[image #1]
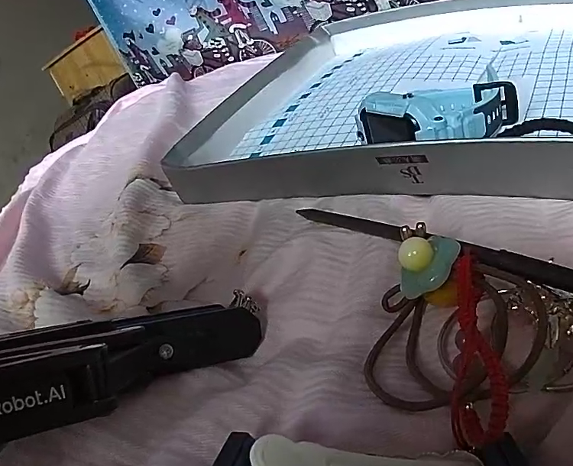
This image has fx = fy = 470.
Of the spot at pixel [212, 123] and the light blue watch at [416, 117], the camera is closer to the light blue watch at [416, 117].
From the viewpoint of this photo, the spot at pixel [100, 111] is 134.7cm away.
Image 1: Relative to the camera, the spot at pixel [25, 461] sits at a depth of 14.7cm.
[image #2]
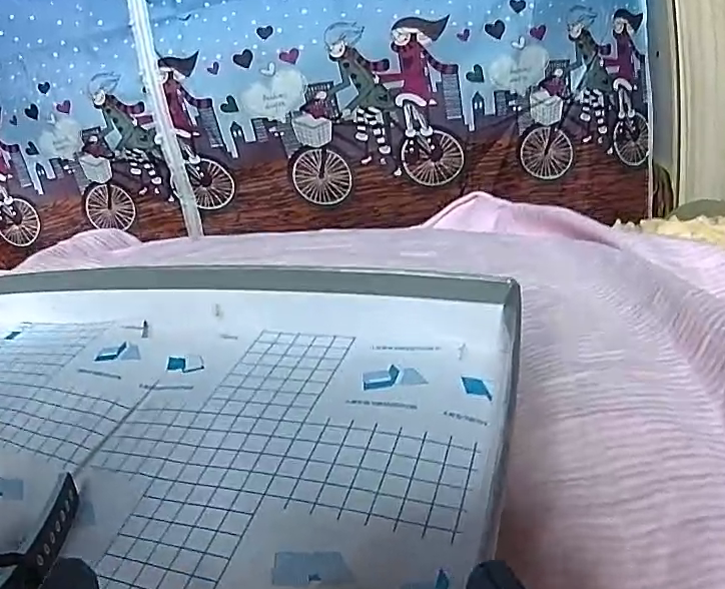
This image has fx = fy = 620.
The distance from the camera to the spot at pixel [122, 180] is 95.0cm.
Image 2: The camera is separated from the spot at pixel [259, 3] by 81.8cm.
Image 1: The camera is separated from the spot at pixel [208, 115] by 35.3cm.
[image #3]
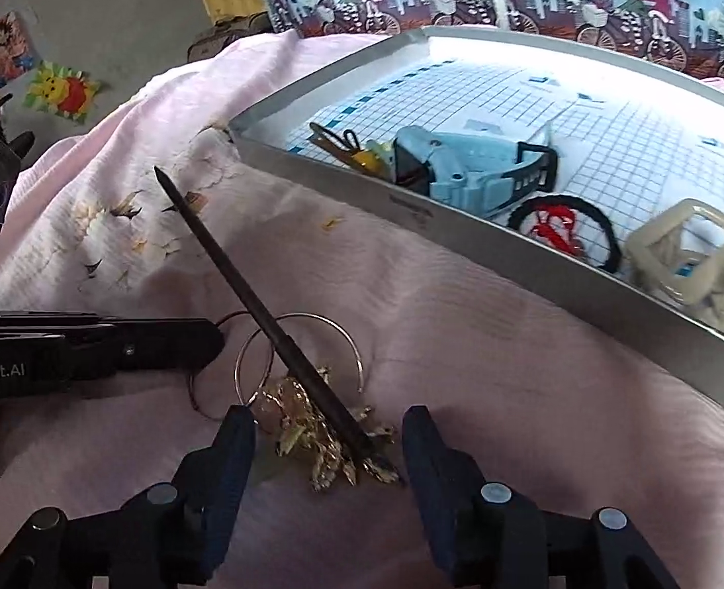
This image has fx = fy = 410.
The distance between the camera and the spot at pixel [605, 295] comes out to 11.6cm.
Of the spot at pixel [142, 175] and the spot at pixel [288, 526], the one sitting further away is the spot at pixel [142, 175].
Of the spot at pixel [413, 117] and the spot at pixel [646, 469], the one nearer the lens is the spot at pixel [646, 469].
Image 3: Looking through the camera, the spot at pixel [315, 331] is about 15.8cm away.
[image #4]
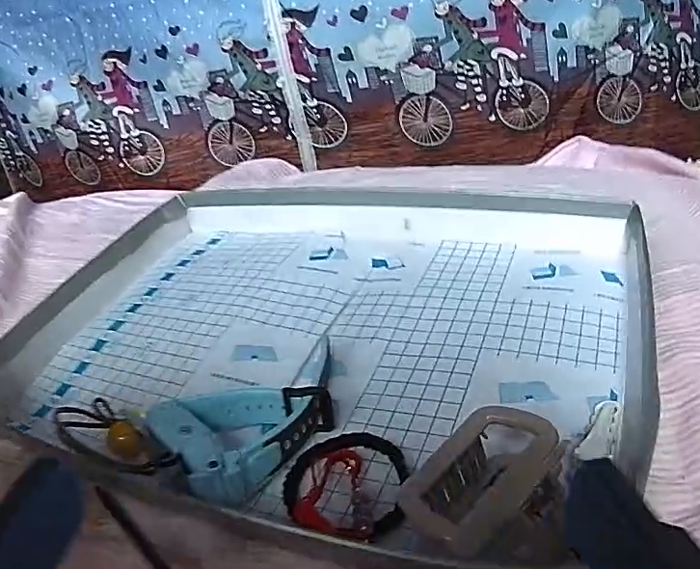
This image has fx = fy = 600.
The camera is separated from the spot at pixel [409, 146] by 101.9cm.
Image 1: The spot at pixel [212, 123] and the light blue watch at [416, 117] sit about 20.0cm from each other.
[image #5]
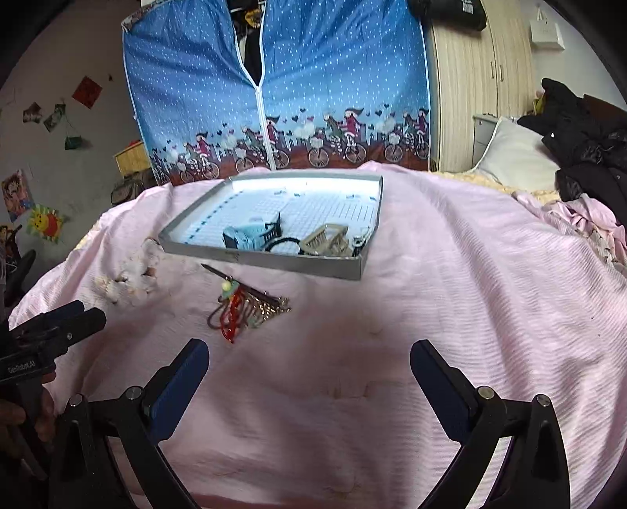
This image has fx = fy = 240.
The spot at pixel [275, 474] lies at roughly 11.0cm from the camera.
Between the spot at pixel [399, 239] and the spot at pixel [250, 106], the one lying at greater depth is the spot at pixel [250, 106].
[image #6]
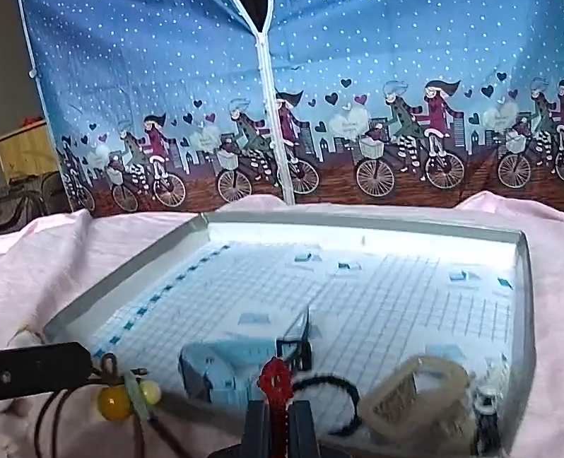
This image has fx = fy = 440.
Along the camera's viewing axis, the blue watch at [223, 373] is 22.5cm out.
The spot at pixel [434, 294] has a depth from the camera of 32.0cm.
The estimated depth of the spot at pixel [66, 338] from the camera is 33.1cm.
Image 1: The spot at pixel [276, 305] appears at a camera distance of 18.6cm.
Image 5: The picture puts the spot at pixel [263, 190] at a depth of 48.4cm.
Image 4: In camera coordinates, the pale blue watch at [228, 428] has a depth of 23.7cm.
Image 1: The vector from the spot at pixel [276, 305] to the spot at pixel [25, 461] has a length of 12.1cm.
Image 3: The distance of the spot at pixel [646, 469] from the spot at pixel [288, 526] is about 10.4cm.
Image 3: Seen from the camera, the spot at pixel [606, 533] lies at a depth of 6.0cm.
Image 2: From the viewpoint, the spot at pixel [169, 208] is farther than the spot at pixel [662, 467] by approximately 79.0cm.
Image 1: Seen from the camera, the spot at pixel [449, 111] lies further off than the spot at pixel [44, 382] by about 9.7cm.
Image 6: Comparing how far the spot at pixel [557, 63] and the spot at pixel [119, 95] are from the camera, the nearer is the spot at pixel [557, 63].
